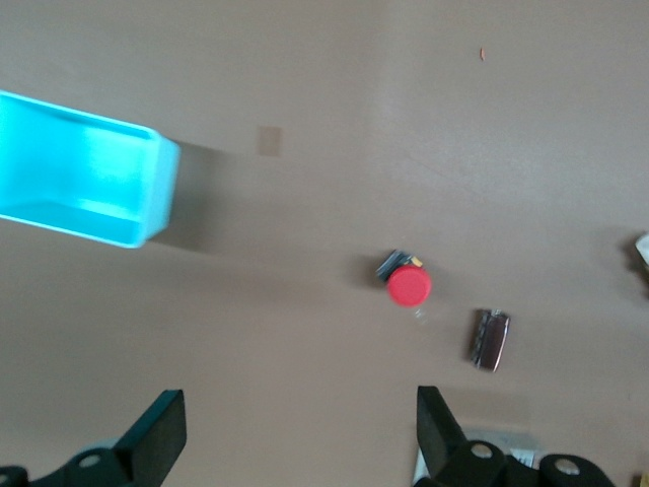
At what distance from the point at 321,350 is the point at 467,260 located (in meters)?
0.193

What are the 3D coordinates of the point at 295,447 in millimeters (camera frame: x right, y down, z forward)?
(-39, 244, 478)

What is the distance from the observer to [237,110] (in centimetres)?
40.1

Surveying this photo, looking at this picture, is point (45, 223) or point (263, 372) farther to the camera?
point (263, 372)

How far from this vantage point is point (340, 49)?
389 millimetres

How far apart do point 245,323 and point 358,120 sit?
25.3 cm

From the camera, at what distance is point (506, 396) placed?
46.4 centimetres

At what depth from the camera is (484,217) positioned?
42.2cm

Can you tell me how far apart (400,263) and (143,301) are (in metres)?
0.289

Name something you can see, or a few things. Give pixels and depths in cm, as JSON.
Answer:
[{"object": "cyan box", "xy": [81, 178], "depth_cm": 41.8}]

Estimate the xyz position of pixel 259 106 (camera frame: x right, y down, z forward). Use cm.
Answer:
(-7.0, -14.5, 40.0)

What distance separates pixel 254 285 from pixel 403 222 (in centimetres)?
17.8

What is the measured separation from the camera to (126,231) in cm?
39.7

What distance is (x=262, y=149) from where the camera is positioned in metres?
0.408

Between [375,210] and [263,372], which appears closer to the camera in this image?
[375,210]

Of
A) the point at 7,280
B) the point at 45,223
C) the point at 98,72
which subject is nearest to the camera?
the point at 45,223

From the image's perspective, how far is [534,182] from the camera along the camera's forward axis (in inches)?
16.30

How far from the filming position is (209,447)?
478 millimetres
